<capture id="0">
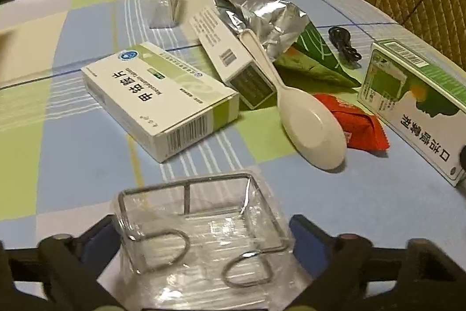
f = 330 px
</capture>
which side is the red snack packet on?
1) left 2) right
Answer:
2
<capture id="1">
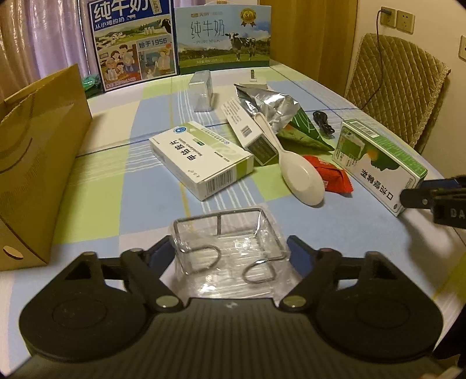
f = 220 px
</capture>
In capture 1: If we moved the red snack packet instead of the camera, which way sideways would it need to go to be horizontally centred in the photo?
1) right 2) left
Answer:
2
